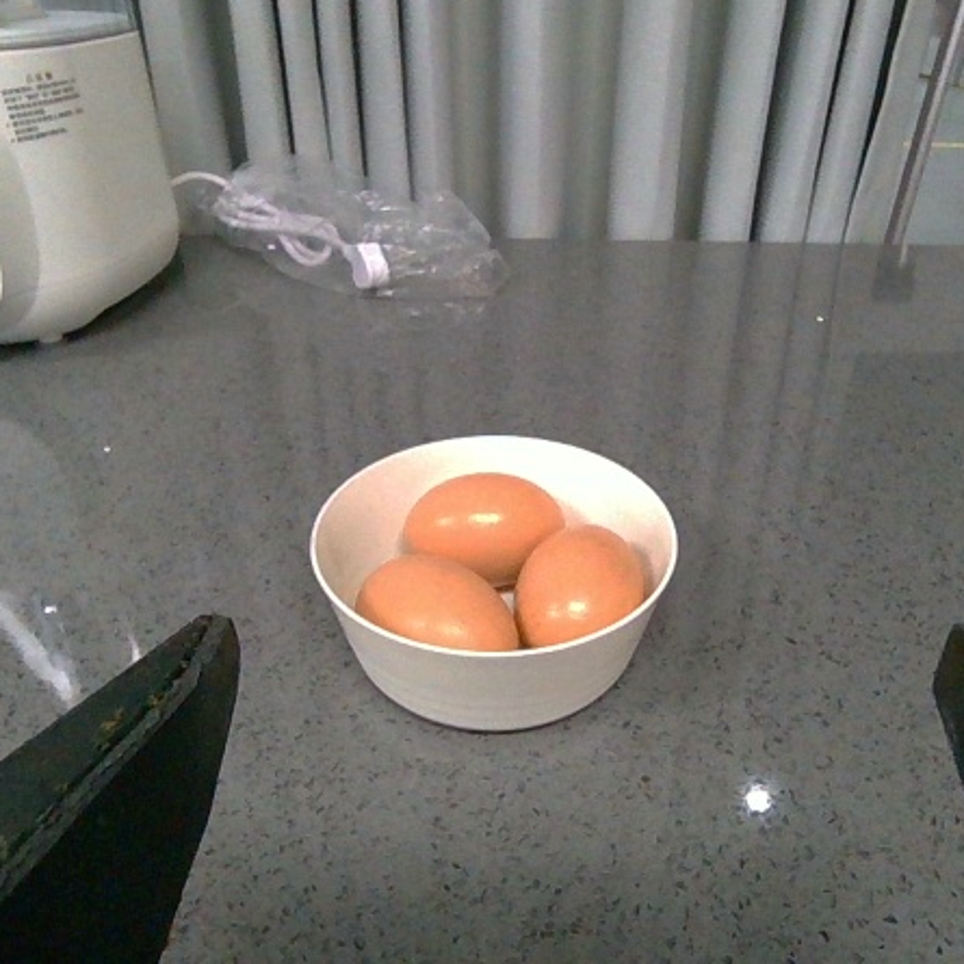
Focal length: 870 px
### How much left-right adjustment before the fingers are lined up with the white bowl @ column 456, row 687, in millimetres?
left by 22

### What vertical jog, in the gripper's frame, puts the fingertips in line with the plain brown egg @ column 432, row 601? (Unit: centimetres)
down by 9.8

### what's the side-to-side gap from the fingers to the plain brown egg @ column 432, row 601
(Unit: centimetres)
left by 3.0

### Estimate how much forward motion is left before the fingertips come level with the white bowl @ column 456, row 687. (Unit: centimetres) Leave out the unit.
10.5

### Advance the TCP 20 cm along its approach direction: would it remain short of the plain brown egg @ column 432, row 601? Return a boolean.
False

